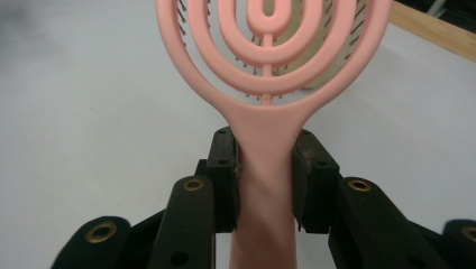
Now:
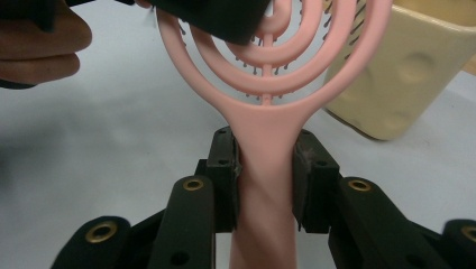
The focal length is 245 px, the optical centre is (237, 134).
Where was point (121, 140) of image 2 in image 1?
[64, 98]
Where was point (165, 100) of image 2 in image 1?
[108, 60]
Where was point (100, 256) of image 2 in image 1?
on the gripper
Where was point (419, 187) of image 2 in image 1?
[331, 127]
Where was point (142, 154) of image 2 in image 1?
[83, 109]
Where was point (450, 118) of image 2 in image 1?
[372, 68]
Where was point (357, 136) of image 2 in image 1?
hidden
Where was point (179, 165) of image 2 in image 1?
[118, 117]
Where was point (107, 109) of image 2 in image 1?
[50, 70]
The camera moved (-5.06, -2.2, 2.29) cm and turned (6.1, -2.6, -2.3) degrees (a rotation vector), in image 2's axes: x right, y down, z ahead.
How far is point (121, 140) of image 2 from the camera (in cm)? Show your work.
Match in image 1: (64, 98)
Lens distortion: small
Without the rotation = (64, 98) rotated by (-6.1, 2.6, 2.3) degrees = (83, 119)
Shift in x = 83 - 121 = -38 px
Pixels from centre = 83 - 237 = -154 px
Depth = (focal length * move right - pixels from centre * move ahead) / shift = (245 * (-5.06) - (-154) * 2.29) / (-38) = (-1239.7 - (-352.66)) / (-38) = -887.04 / (-38) = 23.3 cm
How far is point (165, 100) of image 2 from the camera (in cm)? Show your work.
Match in image 1: (108, 60)
Lens distortion: small
Without the rotation = (108, 60) rotated by (-6.1, 2.6, 2.3) degrees = (127, 84)
Shift in x = 127 - 165 = -38 px
Pixels from centre = 127 - 237 = -110 px
Depth = (focal length * move right - pixels from centre * move ahead) / shift = (245 * (-5.06) - (-110) * 2.29) / (-38) = (-1239.7 - (-251.9)) / (-38) = -987.8 / (-38) = 26.0 cm
